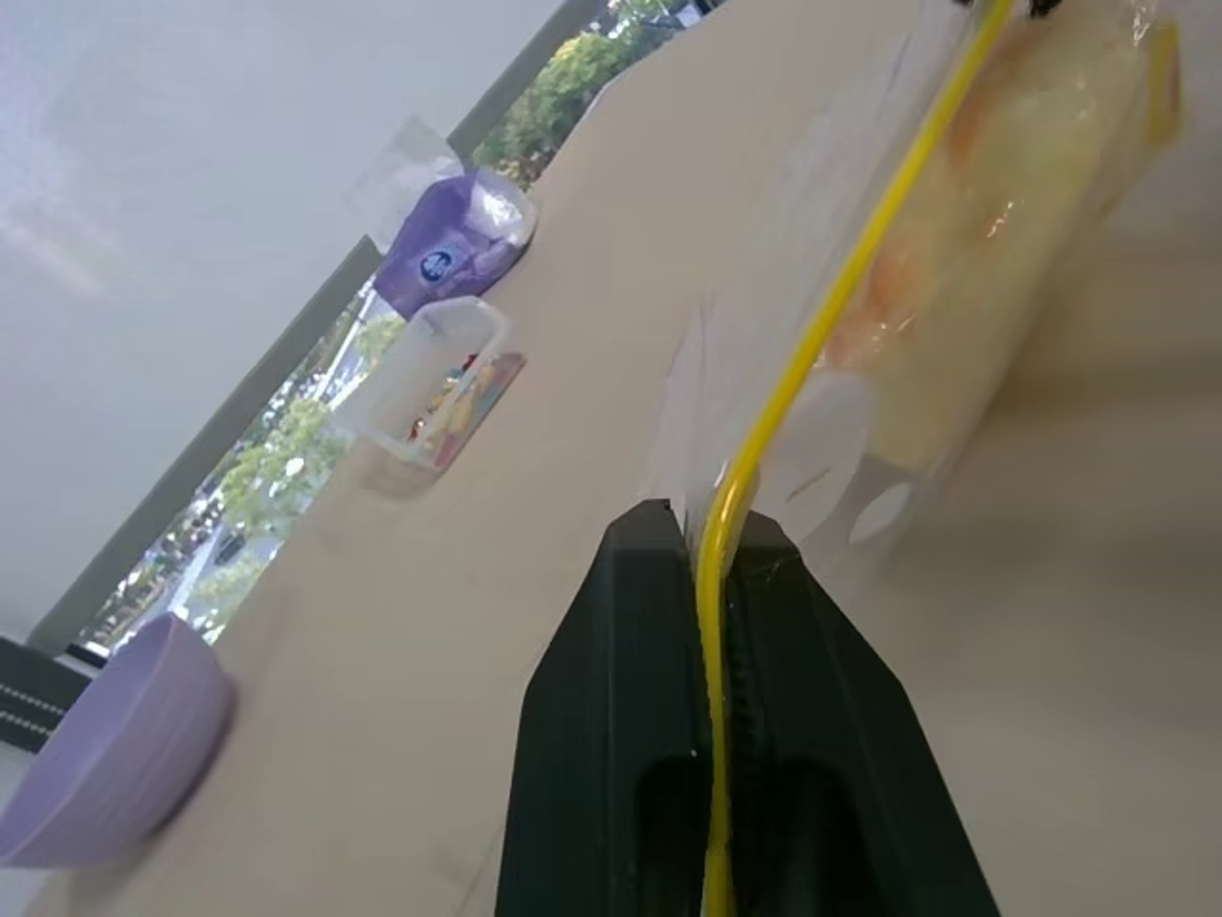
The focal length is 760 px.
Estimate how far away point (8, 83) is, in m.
0.559
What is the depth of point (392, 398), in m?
0.441
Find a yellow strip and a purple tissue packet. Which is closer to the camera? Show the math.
Yellow strip: at (732, 501), depth ≈ 7.7 cm
Purple tissue packet: at (468, 228), depth ≈ 50.1 cm
Compare the depths: 7.7 < 50.1
Answer: yellow strip
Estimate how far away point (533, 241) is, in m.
0.519
